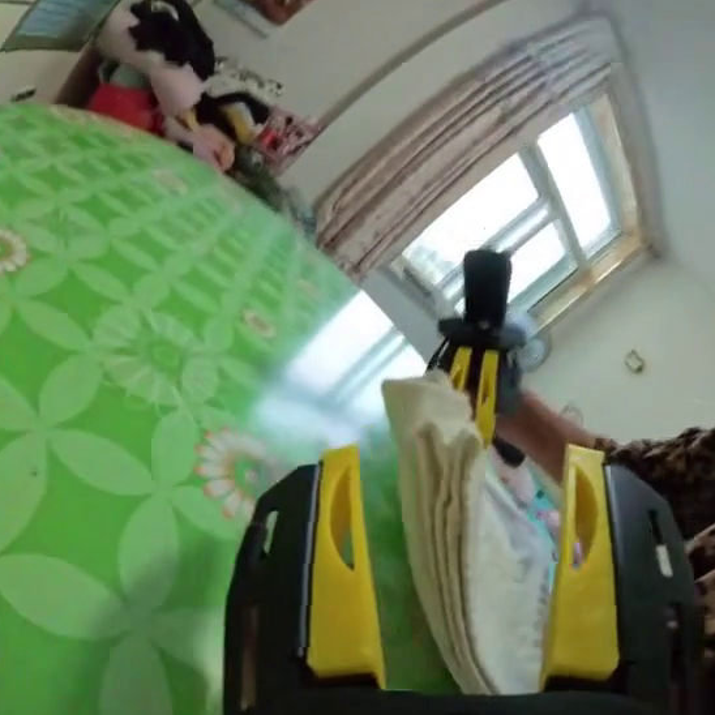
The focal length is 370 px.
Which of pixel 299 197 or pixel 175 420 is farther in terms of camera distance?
pixel 299 197

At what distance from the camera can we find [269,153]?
6.078 feet

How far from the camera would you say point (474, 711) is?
35mm

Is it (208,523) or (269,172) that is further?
(269,172)

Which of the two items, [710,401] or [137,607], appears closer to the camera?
[137,607]

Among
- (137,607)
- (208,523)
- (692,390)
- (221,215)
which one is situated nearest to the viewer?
(137,607)

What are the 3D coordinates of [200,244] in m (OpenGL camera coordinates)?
(-0.205, 0.151, -0.462)

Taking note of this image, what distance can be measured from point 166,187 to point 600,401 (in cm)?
338.2

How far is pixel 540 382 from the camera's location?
127.81 inches

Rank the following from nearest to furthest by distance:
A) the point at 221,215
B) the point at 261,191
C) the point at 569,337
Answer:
the point at 221,215 < the point at 261,191 < the point at 569,337

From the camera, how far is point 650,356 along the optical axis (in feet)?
8.501

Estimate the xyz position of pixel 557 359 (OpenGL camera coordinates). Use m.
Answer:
(1.913, 0.052, -3.219)

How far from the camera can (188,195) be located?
560mm

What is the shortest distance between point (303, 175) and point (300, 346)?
6.027 ft

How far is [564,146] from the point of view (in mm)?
2394

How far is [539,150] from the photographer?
7.620ft

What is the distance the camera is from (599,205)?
9.323 feet

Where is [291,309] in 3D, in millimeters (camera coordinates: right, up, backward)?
(-94, 69, -532)

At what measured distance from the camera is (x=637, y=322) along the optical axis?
2783 mm

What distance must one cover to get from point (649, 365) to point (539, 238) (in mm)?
1518

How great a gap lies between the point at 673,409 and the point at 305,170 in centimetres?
323.0

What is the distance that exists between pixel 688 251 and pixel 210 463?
12.547 feet

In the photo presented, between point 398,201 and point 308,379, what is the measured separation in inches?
73.30
